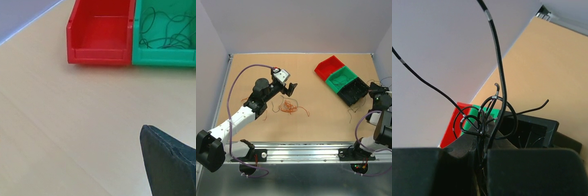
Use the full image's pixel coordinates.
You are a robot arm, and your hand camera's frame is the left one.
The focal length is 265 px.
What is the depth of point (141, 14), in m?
0.484
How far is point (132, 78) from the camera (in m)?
0.490
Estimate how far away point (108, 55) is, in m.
0.484
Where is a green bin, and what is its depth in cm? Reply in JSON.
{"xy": [167, 59], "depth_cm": 46.0}
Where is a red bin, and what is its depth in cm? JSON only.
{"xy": [100, 56], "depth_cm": 48.9}
